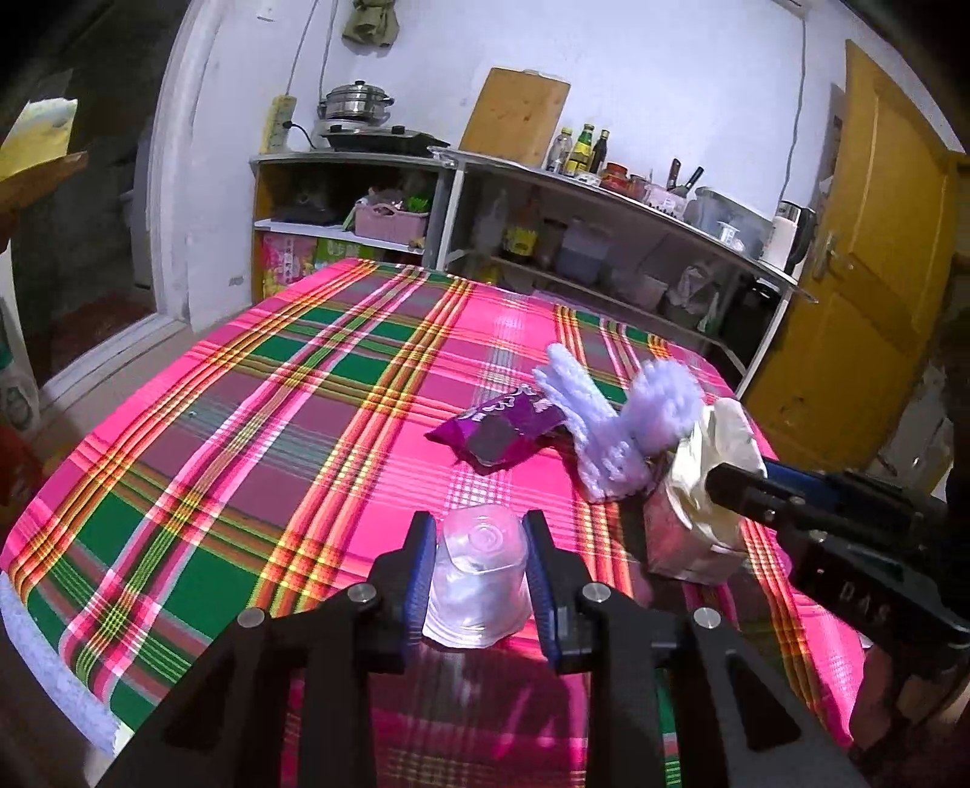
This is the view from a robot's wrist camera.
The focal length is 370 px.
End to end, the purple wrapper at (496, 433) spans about 6.6 cm.
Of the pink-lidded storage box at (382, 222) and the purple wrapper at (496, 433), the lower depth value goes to the purple wrapper.
